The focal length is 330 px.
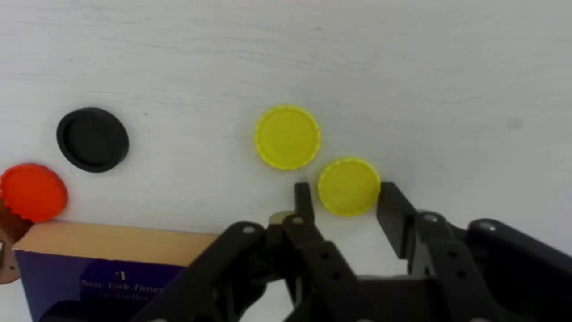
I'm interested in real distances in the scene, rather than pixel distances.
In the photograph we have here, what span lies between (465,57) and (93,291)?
0.21 m

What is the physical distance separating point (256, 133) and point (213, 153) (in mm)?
27

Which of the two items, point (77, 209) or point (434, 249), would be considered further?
point (77, 209)

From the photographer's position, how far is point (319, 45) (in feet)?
0.47

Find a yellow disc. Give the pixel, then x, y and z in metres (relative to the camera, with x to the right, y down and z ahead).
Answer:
(348, 186), at (0.030, 0.011, 0.162)

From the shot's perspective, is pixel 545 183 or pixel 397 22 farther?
pixel 545 183

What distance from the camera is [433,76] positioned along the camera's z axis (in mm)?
146

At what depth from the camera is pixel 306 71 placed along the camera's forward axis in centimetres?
14.7

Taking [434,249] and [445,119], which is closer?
[434,249]

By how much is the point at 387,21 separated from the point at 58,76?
15.1cm

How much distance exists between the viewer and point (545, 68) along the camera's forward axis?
0.14 metres

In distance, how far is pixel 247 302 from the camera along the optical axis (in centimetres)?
11.4

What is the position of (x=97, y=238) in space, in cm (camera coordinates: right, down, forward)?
(-9.9, 3.9, 17.0)

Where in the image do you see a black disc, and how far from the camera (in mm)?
(92, 139), 159 mm

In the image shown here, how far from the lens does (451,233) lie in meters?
0.12

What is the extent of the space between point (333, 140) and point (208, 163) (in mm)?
63

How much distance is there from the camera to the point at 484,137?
0.509 ft

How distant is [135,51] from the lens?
14.7 centimetres

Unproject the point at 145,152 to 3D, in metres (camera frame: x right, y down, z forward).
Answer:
(-0.072, -0.006, 0.165)

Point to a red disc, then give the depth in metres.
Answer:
[34, 192], 0.170 metres
